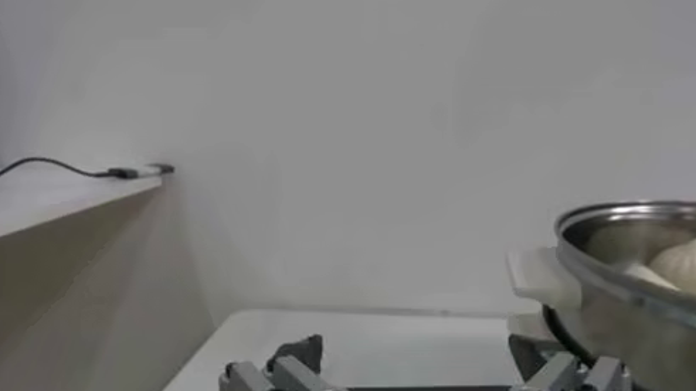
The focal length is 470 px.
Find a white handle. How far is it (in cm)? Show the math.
Pixel: (545, 282)
Edges: (511, 279), (574, 279)
Apparent size = 574 - 511 = 63 px
True size ≈ 4.4 cm
Depth = focal length × true size / apparent size = 470 × 4.4 / 63 = 32.8 cm
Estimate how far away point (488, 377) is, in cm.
55.9
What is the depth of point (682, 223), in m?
0.46
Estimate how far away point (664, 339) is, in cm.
25.8
